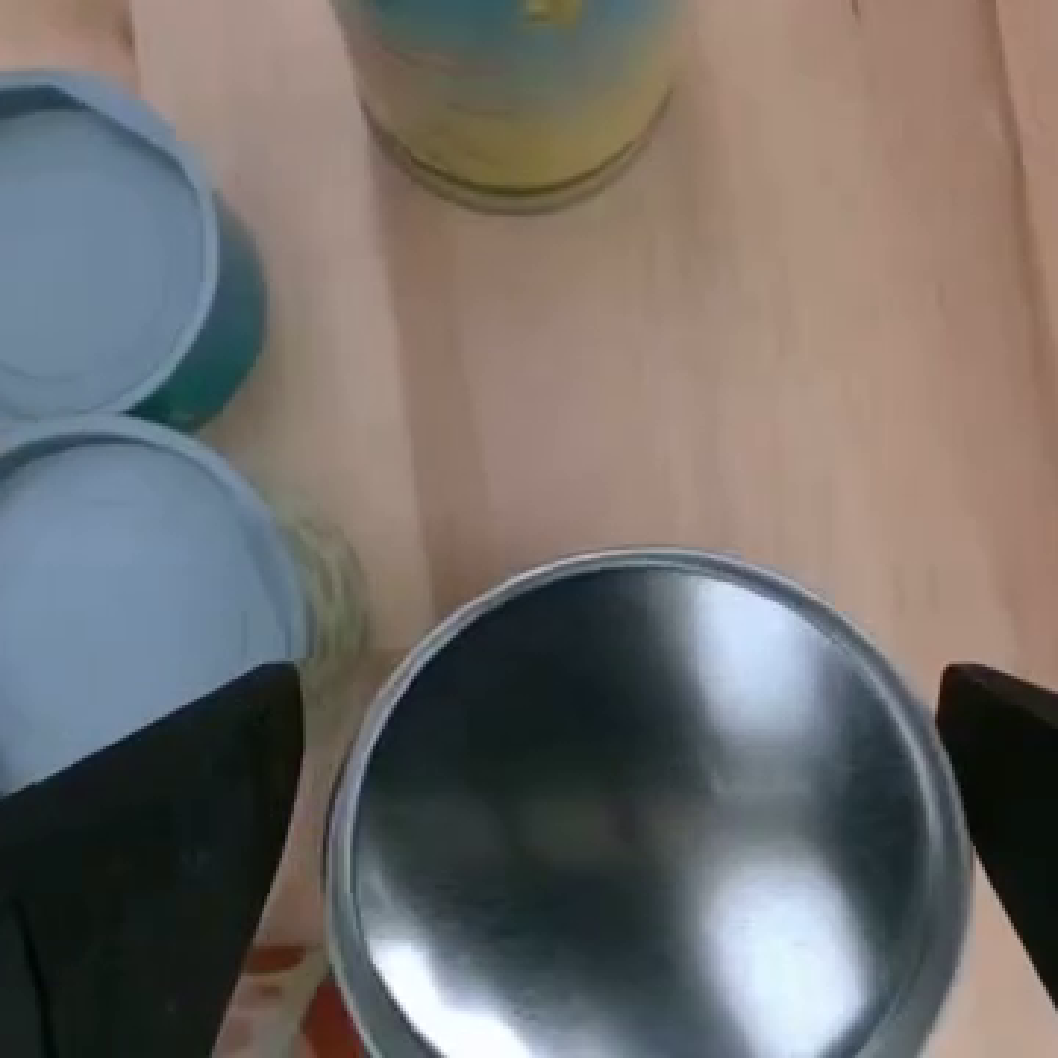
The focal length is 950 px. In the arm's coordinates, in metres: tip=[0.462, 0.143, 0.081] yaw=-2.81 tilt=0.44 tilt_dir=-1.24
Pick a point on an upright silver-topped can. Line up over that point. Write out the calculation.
Upright silver-topped can: pixel (648, 809)
Going straight down, the gripper lands at: (632, 698)
Gap right in the image ~ 0.001 m
Gap up in the image ~ -0.011 m
Image right, in the arm's axes = (cos(yaw), sin(yaw)) = (cos(-2.81), sin(-2.81)) = (-0.946, -0.326)
Image up, in the arm's axes = (-sin(yaw), cos(yaw)) = (0.326, -0.946)
Move = gap right * image right + gap up * image up = 0.001 * (-0.946, -0.326) + (-0.011) * (0.326, -0.946) = (-0.005, 0.010) m
New position = tip + move = (0.462, 0.143) + (-0.005, 0.010) = (0.457, 0.153) m
Length of the move = sqrt((-0.005)**2 + 0.010**2) = 0.011 m
Lined up to begin with (within 0.02 m)? 0.011 < 0.02, so yes
